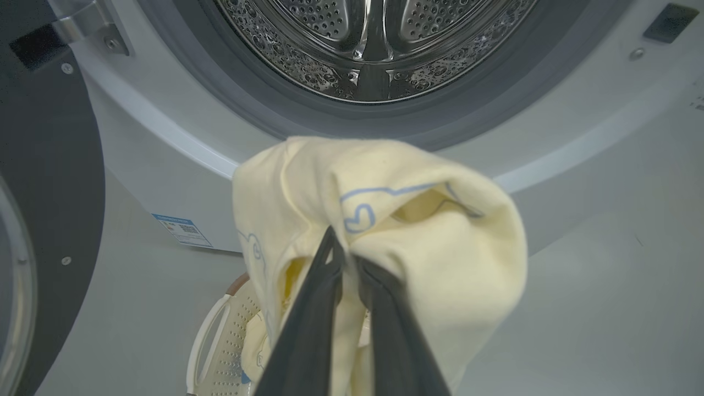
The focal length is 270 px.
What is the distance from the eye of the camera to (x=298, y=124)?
25.7 centimetres

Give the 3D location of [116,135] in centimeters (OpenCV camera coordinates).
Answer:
(-23.1, -5.6, 25.8)

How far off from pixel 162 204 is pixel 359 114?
302 millimetres

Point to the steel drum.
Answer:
[374,38]

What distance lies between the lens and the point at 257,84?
23.9cm

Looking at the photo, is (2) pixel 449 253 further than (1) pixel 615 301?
No

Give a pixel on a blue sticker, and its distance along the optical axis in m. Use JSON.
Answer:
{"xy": [181, 230], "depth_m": 0.431}

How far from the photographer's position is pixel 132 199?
1.823ft

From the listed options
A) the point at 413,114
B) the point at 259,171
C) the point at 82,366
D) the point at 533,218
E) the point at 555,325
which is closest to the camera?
the point at 259,171

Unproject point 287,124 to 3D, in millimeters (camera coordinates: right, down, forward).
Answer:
(-60, -63, 255)

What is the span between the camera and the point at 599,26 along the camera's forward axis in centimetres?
15.9

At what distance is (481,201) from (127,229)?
0.65 meters

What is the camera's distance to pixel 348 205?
0.09 m

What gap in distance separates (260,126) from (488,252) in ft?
0.74

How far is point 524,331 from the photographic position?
1.568 feet

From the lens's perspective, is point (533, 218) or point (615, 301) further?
point (615, 301)

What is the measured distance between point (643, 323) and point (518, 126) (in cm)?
61.4

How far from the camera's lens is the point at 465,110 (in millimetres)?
233

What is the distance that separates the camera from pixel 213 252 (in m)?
0.51
